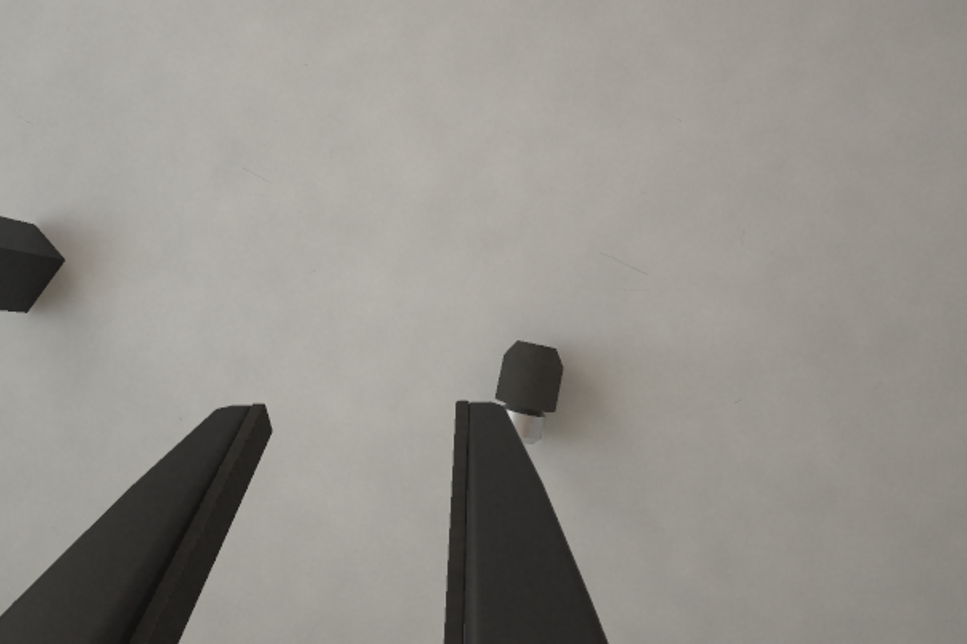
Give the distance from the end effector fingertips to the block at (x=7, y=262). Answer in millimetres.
It measures 319 millimetres.

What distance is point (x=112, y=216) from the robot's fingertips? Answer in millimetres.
That's about 306 millimetres.

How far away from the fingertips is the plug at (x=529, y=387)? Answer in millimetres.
Close to 119 millimetres.

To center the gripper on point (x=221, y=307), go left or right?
Left, that's it.

